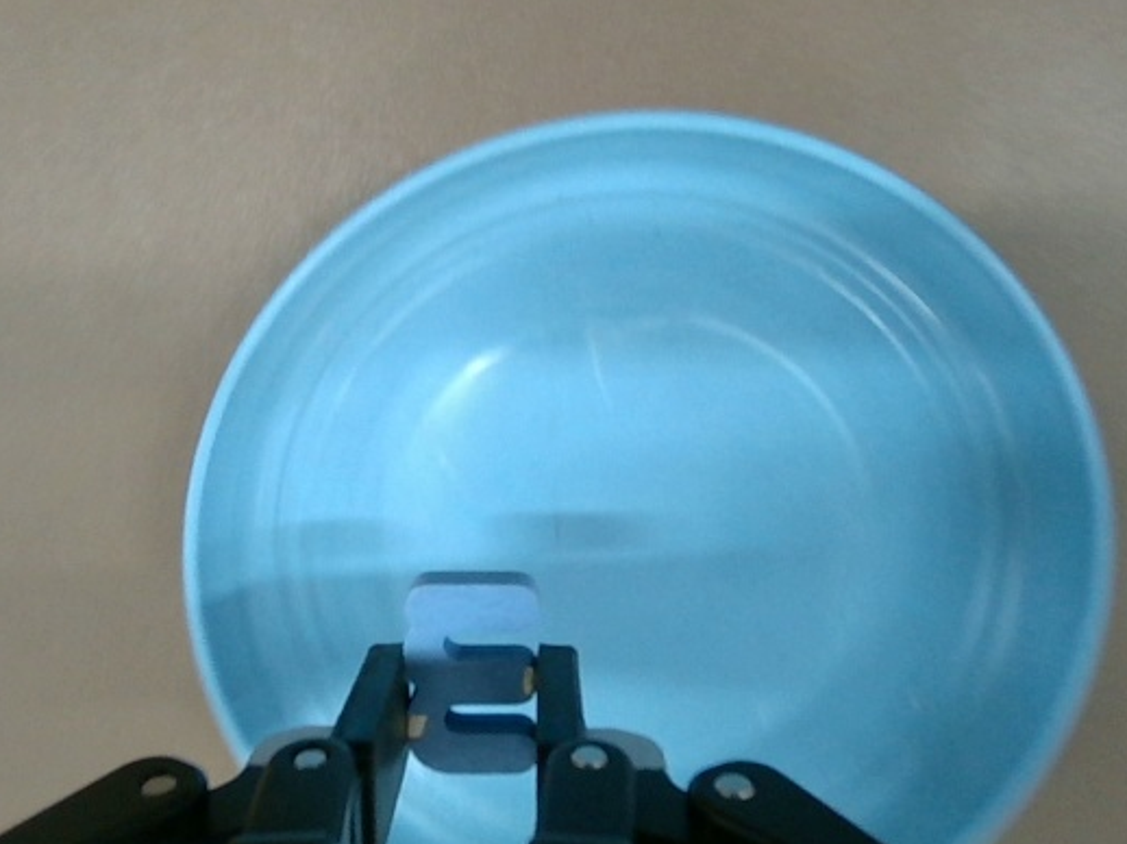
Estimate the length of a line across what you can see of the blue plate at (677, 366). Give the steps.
Physical size ≈ 19.0 cm
Opposite edges: (219, 391), (1109, 543)
Size in pixels = √((1109 - 219)² + (543 - 391)²) = 903 px
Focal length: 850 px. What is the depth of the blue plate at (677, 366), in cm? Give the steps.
Depth = focal length × physical size / size in pixels = 850 × 19.0 / 903 = 17.9 cm
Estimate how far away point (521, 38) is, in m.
0.186
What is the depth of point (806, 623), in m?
0.204
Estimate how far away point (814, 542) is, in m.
0.201
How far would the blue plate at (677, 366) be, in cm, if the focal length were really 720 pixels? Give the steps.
Depth = focal length × physical size / size in pixels = 720 × 19.0 / 903 = 15.1 cm
